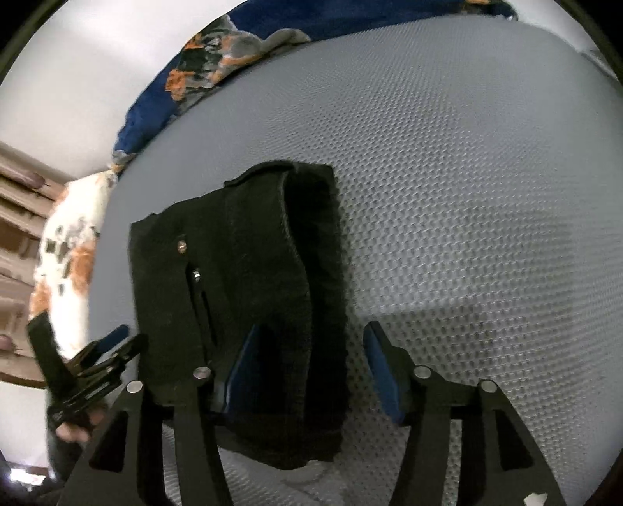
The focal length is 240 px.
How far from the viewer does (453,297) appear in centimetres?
12.5

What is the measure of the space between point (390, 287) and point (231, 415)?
115 mm

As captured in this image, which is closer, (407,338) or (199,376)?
(199,376)

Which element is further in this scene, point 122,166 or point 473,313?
point 122,166

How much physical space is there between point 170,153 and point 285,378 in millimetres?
433

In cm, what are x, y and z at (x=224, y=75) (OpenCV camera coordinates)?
(-15.7, -34.3, 31.6)

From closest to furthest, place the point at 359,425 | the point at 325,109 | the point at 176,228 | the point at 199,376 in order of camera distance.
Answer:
the point at 199,376 → the point at 359,425 → the point at 176,228 → the point at 325,109

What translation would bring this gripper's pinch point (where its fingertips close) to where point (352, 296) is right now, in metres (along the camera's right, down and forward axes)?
(0.026, -0.016, 0.025)

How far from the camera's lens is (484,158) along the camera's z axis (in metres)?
0.128

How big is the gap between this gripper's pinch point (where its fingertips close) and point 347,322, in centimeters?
3.1

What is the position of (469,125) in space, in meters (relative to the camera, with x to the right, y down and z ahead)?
(0.127, -0.111, 0.137)

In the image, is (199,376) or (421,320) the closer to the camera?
(199,376)

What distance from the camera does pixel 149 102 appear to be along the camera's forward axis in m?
0.343

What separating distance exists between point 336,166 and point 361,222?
0.056m

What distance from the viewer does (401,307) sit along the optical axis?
138 millimetres

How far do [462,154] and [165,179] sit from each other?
0.408m

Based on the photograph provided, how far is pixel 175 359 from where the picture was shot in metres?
0.188

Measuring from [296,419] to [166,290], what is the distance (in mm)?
158

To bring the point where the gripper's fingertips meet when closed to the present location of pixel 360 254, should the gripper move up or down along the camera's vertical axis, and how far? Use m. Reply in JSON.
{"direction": "up", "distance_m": 0.043}

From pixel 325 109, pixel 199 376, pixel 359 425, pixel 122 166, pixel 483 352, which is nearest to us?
pixel 199 376

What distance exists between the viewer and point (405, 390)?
6.8cm

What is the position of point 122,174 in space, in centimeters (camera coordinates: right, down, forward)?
(-57.6, -27.8, 53.4)

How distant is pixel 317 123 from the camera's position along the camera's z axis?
0.204 meters

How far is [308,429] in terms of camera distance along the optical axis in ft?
0.381

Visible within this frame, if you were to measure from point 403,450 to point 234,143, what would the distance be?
34.0cm

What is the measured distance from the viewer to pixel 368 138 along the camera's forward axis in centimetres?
17.5

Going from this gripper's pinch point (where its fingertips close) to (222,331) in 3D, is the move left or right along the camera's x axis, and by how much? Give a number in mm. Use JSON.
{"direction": "left", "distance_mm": 62}
